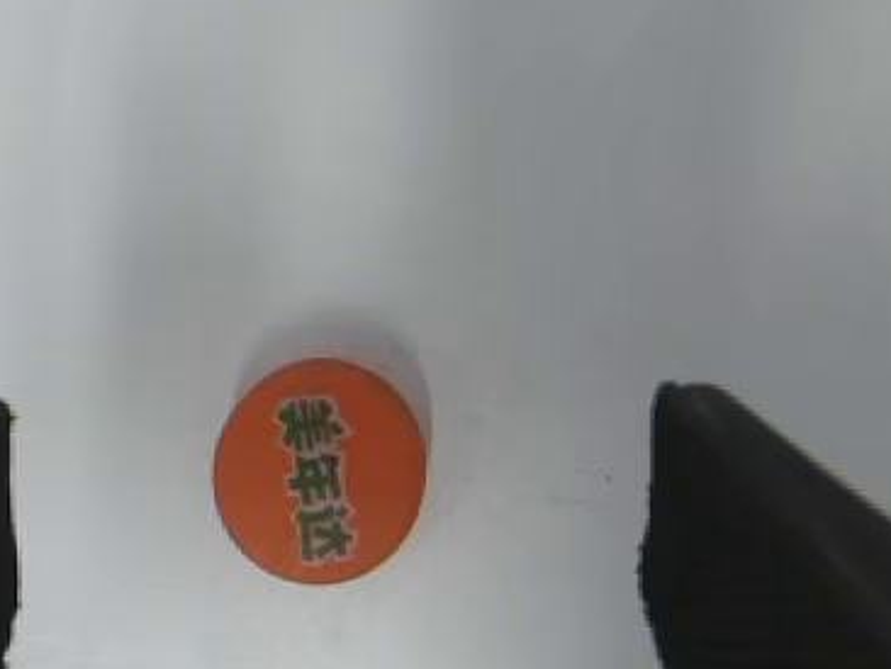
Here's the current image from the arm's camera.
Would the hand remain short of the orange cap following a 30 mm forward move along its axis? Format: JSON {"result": false}
